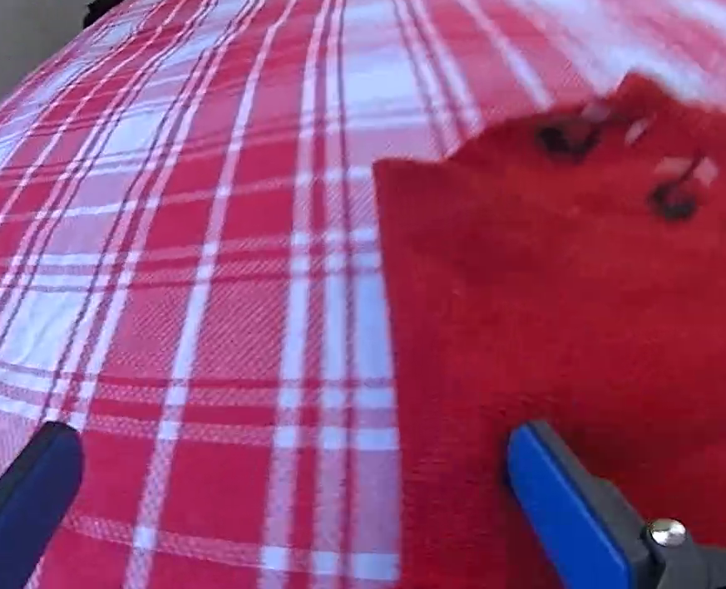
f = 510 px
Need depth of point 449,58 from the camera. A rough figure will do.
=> 11 in
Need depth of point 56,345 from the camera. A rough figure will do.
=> 7 in
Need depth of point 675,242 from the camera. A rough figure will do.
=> 6 in
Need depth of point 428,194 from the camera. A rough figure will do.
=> 7 in
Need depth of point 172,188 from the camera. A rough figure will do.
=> 10 in
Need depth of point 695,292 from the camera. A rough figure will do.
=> 6 in
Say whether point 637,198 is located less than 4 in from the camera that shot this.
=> No
